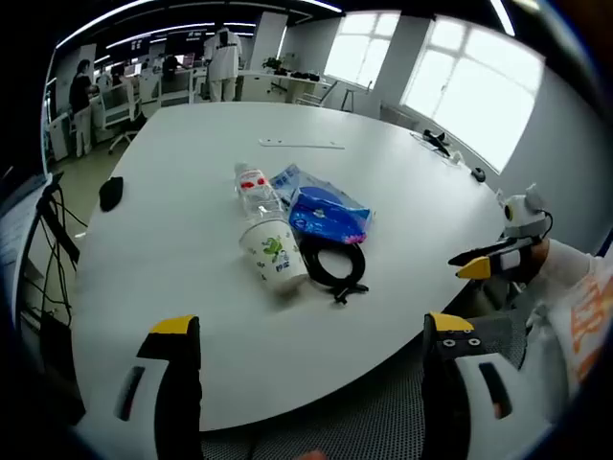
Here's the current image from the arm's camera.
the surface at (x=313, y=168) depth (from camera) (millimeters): 506
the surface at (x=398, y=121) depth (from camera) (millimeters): 2093
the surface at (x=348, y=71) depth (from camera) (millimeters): 3091
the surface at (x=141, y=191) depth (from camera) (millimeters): 303
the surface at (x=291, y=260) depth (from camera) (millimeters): 231
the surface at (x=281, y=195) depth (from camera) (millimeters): 375
